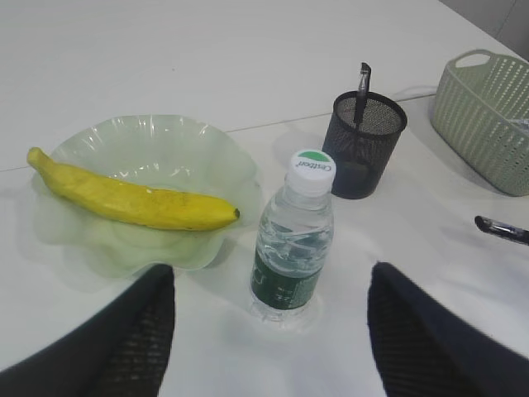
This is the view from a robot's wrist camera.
the pale green plate at <158, 136> observed depth:
486 mm
the yellow banana at <133, 201> depth along approach from the gripper tips:
280 mm
side shift to align with the pale green plate at <158, 136>:
left 133 mm
